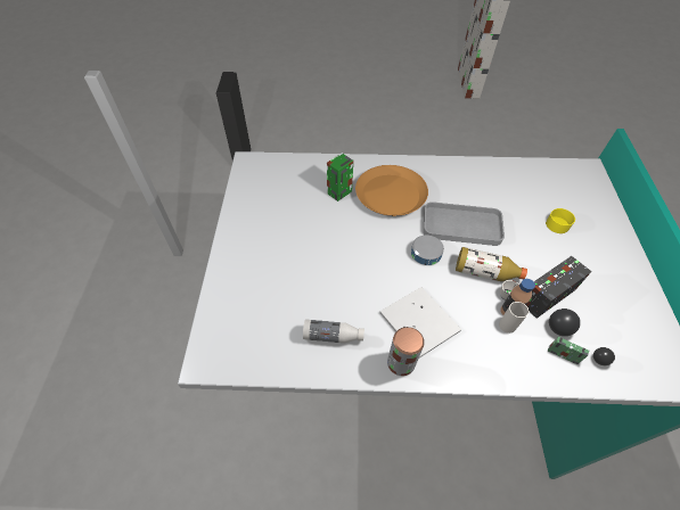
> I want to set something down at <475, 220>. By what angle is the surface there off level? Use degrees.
Approximately 0 deg.
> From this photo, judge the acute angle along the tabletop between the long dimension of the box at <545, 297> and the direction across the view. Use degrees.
Approximately 35 deg.
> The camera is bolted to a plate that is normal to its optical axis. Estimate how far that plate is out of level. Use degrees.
Approximately 39 deg.
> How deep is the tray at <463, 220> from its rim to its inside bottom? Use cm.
Approximately 1.8 centimeters.
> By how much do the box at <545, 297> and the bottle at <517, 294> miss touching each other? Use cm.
Approximately 1.7 centimeters.
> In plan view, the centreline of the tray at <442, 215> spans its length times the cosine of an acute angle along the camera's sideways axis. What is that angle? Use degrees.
Approximately 8 deg.
